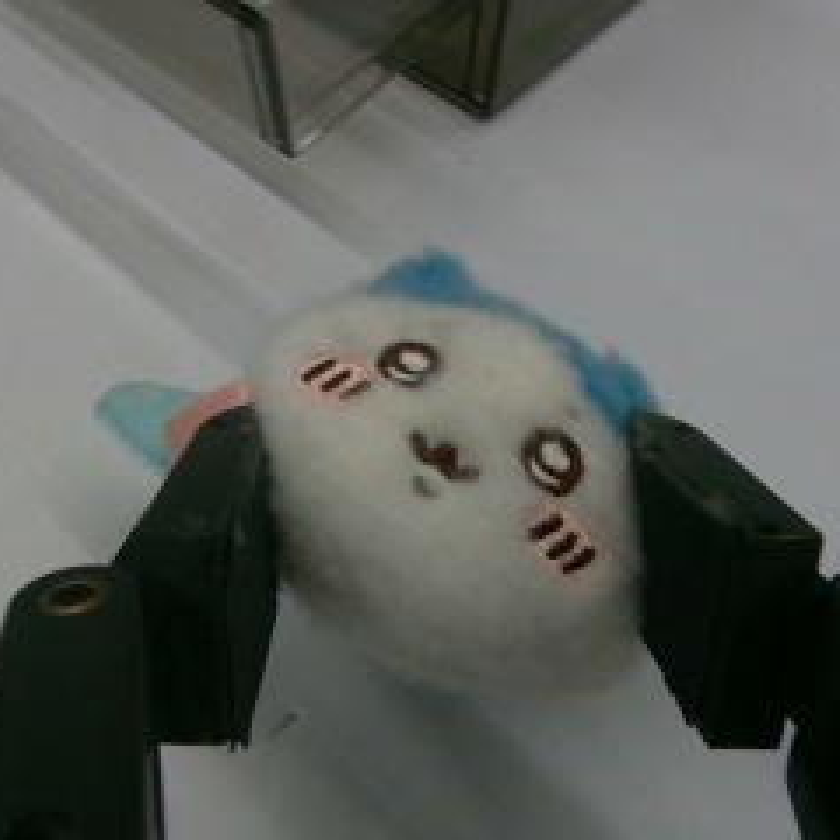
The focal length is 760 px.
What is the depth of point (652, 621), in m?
0.08
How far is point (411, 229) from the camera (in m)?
0.18
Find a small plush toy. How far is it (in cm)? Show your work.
Position in the image: (439, 411)
Edge pixels: (315, 615), (503, 303)
Apparent span = √((503 − 315)² + (615 − 303)²) = 364 px
Physical span ≈ 4.0 cm
Depth = focal length × physical span / apparent span = 760 × 4.0 / 364 = 8.4 cm
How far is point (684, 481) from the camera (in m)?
0.08
